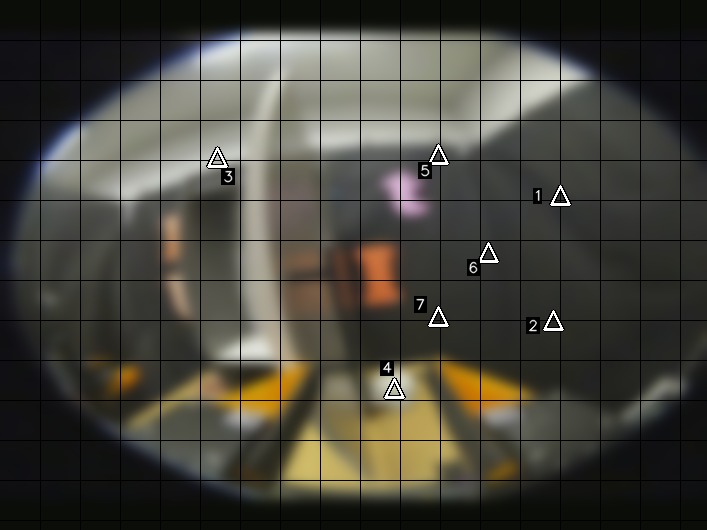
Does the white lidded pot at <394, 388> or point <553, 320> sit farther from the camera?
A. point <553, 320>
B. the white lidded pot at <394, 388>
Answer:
A
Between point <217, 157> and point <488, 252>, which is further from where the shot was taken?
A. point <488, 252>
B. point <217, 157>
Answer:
B
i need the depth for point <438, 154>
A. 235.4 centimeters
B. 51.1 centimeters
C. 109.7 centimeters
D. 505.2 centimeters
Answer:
C
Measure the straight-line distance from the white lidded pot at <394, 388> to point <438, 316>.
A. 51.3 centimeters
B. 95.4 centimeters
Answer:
A
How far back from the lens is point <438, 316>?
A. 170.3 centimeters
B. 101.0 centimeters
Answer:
B
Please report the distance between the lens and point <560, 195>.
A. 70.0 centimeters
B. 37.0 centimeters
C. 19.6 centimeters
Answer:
A
